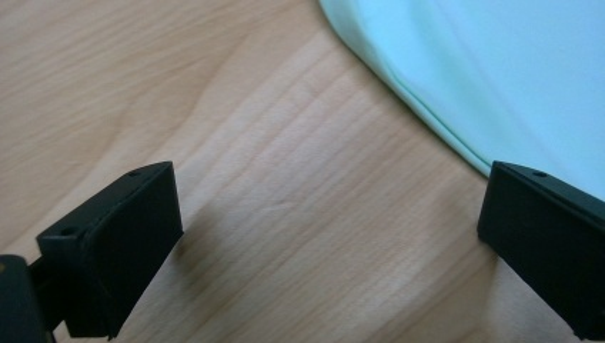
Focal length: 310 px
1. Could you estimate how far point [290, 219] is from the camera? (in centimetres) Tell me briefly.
9.9 centimeters, roughly.
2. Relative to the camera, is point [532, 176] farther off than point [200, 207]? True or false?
False
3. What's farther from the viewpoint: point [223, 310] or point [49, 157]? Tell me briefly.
It would be point [49, 157].
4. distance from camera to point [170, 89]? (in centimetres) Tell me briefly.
Close to 12.2 centimeters.
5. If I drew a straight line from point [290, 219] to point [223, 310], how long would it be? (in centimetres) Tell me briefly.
Around 3.3 centimeters, point to point.
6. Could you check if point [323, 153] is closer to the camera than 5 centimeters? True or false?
False
